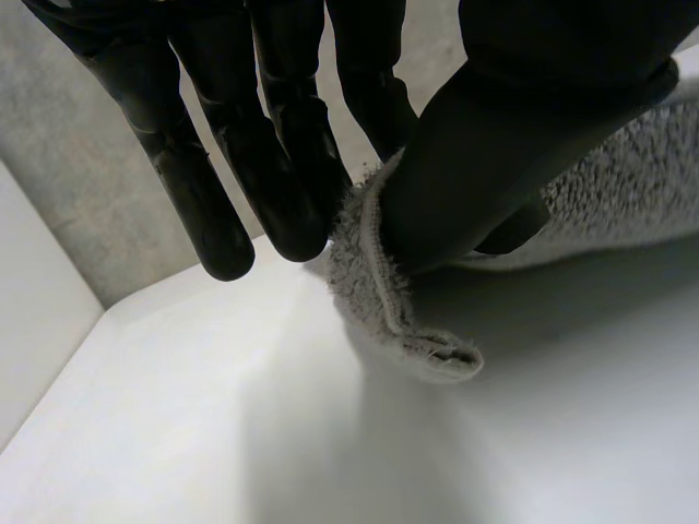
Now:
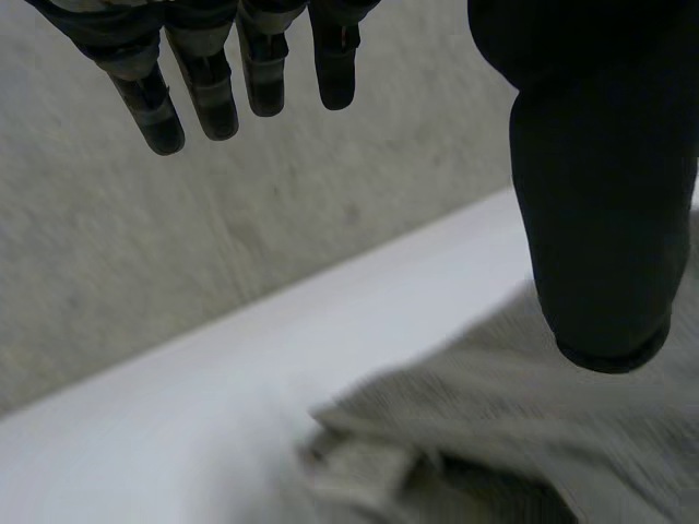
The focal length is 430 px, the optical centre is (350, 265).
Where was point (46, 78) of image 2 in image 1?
out of view
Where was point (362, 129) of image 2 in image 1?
out of view
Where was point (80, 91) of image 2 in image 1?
out of view
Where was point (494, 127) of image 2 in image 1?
out of view
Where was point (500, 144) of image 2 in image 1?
out of view
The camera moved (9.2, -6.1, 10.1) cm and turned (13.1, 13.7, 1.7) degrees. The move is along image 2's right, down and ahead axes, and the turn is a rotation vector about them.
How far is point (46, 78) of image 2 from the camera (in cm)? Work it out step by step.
Match in image 1: out of view, so can't triangulate
Depth ≈ 51.4 cm
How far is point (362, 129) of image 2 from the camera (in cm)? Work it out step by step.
Match in image 1: out of view, so can't triangulate
Depth ≈ 71.6 cm
